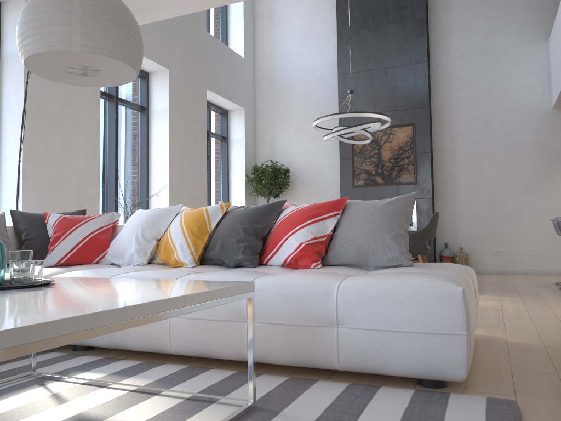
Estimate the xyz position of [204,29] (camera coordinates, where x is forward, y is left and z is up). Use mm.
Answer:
(7765, 1213, 2894)

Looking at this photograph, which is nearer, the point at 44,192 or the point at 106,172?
the point at 44,192

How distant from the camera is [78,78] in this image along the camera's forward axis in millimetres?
2590

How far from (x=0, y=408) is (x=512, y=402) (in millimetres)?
1804

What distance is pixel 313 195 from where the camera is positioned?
28.9 ft

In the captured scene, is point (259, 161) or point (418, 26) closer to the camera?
point (418, 26)

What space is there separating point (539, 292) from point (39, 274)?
493 centimetres

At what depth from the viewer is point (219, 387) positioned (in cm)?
192

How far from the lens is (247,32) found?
361 inches

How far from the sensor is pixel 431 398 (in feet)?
5.76

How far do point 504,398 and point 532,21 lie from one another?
7480mm

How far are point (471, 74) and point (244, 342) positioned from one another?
7.12 m

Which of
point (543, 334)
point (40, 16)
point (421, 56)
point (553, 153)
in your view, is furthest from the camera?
point (421, 56)

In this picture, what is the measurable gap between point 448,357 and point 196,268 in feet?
5.03

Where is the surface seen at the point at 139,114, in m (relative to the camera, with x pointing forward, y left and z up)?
(6.94, 2.02, 1.37)

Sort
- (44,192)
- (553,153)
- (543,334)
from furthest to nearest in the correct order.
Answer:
(553,153) > (44,192) > (543,334)

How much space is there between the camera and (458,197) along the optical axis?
25.7ft

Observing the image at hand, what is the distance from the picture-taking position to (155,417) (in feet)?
5.25

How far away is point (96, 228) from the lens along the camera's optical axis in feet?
11.4

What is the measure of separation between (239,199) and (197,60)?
8.51 feet

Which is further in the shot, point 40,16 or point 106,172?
point 106,172

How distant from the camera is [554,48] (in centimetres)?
683

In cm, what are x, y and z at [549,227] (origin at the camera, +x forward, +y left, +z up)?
(730, -404, -25)
